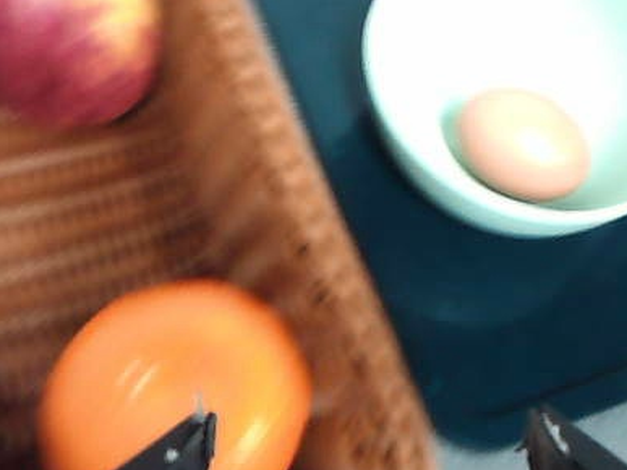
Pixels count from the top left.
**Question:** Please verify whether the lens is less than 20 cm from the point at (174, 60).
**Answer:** Nope.

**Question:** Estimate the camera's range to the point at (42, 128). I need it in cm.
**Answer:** 30.7 cm.

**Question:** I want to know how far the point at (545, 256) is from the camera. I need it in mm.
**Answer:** 319 mm.

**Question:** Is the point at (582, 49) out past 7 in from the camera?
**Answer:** Yep.

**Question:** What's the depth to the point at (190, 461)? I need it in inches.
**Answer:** 4.3 in.

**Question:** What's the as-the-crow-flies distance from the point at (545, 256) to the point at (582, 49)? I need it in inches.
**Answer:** 4.0 in.

